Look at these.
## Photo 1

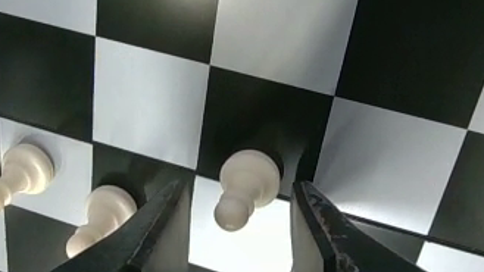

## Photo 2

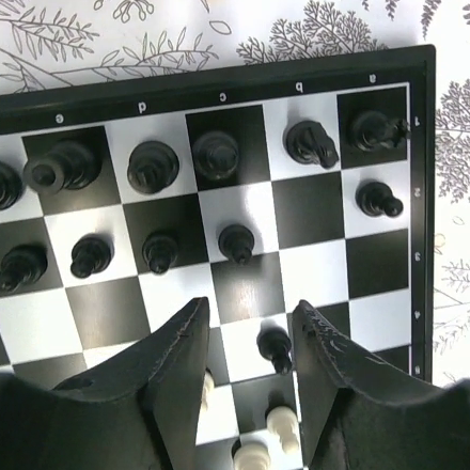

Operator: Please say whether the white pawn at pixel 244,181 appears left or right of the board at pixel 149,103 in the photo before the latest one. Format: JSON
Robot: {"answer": "right"}
